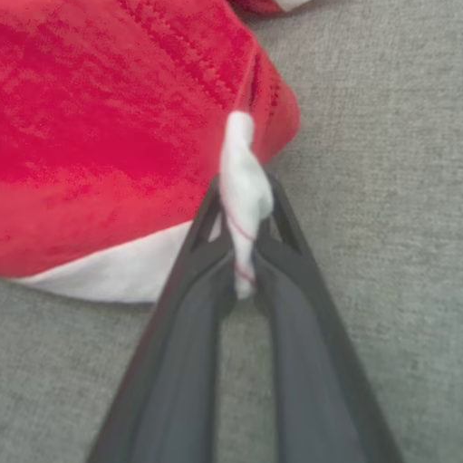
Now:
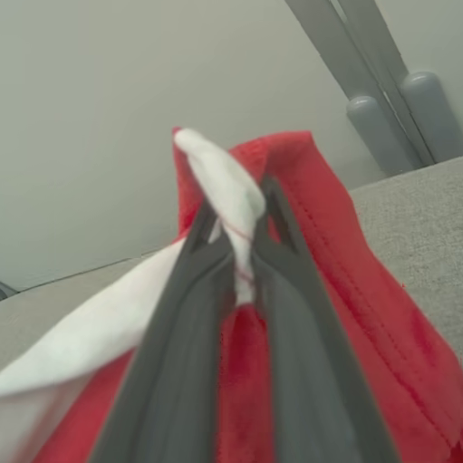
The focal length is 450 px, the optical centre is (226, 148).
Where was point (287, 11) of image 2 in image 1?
out of view
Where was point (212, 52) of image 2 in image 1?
out of view
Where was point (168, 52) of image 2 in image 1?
out of view
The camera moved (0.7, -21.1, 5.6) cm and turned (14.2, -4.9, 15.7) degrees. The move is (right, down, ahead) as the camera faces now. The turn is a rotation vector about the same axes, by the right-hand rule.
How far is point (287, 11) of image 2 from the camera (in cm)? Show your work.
Same point in image 1: out of view, so can't triangulate
Depth by eye ≈ 46.0 cm
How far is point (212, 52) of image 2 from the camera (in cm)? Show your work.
Same point in image 1: out of view, so can't triangulate
Depth by eye ≈ 50.9 cm
